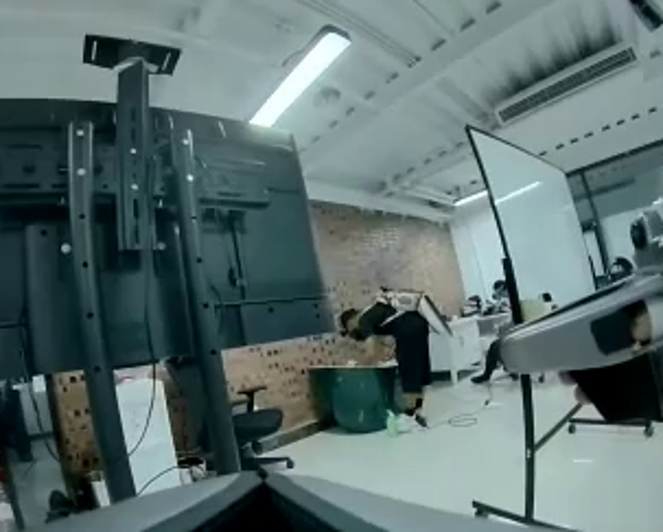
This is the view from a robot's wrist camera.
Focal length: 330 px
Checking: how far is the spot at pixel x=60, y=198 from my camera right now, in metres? Around 0.494 m
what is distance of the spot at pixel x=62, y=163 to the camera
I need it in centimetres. Around 50.3 cm
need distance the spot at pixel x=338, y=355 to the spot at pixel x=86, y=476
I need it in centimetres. Around 274.0 cm
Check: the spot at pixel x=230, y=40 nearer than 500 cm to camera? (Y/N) Y
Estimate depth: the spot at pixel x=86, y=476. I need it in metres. Around 1.467 m
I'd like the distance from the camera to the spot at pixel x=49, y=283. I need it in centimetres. Around 47.8 cm
